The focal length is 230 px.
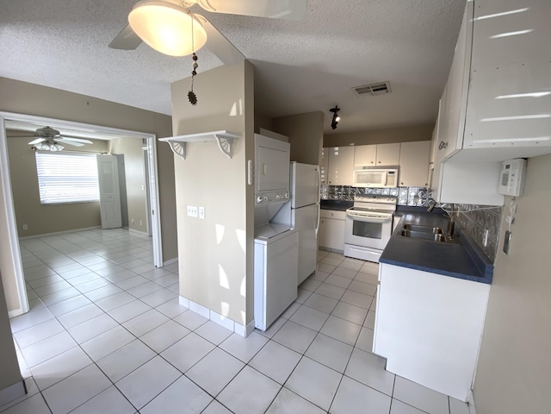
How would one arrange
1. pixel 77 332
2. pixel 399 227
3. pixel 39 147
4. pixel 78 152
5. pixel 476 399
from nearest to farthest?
pixel 476 399, pixel 77 332, pixel 399 227, pixel 39 147, pixel 78 152

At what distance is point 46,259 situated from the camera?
158 inches

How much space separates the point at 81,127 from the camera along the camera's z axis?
2.74 meters

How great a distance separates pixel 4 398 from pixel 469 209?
3.86 m

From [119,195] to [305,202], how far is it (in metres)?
5.95

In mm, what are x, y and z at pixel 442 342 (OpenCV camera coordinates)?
(1153, 933, 1552)

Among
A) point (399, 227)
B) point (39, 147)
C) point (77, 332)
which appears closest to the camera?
point (77, 332)

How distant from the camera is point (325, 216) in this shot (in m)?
4.46

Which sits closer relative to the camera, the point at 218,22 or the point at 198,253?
the point at 218,22

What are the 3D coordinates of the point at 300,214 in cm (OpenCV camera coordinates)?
(32, 9, 285)

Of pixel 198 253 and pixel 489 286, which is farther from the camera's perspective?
pixel 198 253

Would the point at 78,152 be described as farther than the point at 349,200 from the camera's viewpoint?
Yes

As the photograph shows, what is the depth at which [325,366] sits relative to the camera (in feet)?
5.95

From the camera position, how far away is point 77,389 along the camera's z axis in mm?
1588

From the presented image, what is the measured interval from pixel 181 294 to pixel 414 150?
420cm

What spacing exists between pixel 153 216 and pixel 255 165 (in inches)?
93.0

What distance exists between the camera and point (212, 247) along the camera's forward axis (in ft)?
7.47

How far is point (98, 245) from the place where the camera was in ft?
16.0

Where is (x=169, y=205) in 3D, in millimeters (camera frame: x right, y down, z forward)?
(-1753, -21, 3717)

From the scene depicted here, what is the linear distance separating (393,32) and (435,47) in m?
0.43

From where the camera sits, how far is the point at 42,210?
5.39m

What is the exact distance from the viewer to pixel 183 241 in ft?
8.34

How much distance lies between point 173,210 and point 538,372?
159 inches
